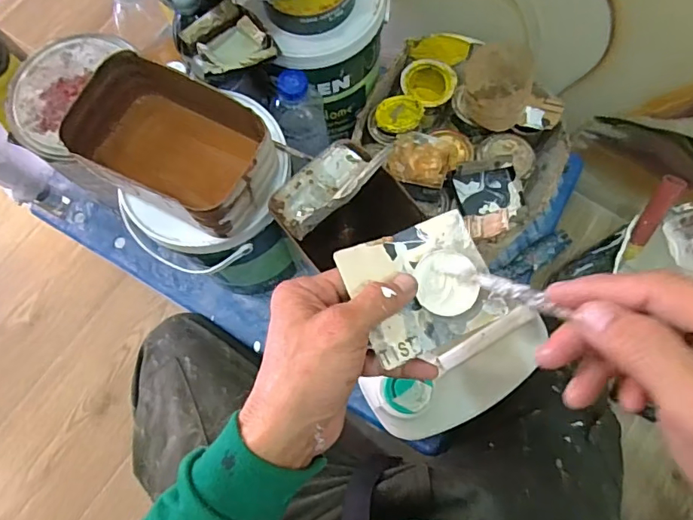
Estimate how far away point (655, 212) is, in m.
0.606
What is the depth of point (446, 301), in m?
0.303
